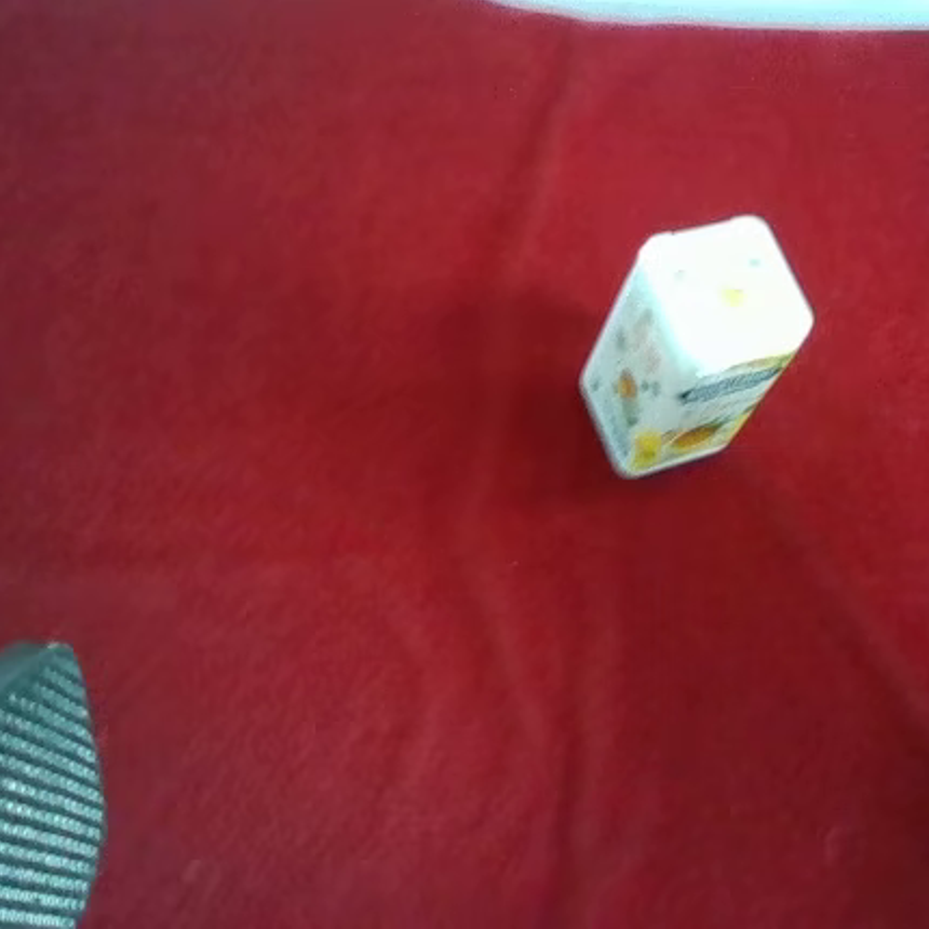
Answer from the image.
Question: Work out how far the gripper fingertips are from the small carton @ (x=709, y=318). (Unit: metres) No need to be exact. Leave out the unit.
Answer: 0.26

